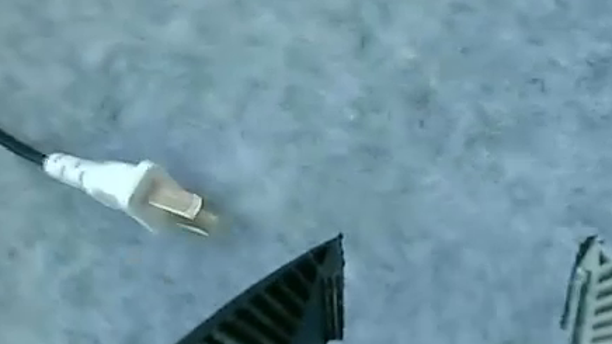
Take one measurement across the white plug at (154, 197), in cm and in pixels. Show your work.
Real span: about 4.3 cm
Edges: (79, 157), (211, 228)
Span in pixels = sqrt((211 - 79)^2 + (228 - 157)^2) = 150 px
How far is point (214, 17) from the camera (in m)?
0.166
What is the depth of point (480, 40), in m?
0.146
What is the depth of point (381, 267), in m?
0.168
